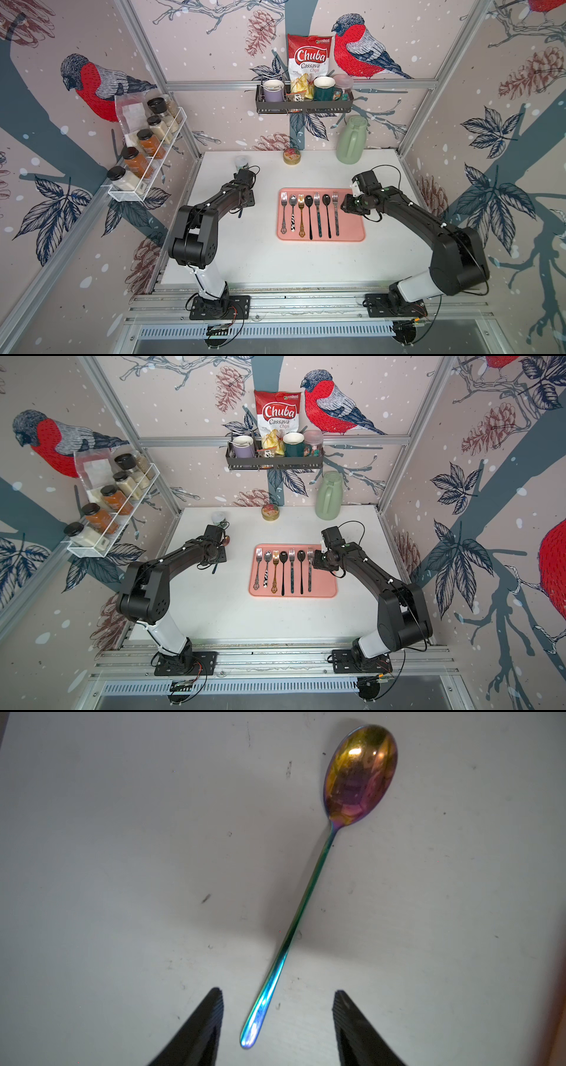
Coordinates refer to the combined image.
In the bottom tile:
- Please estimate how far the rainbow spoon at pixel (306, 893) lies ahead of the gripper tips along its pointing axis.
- roughly 6.0 centimeters
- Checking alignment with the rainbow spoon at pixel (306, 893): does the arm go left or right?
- right
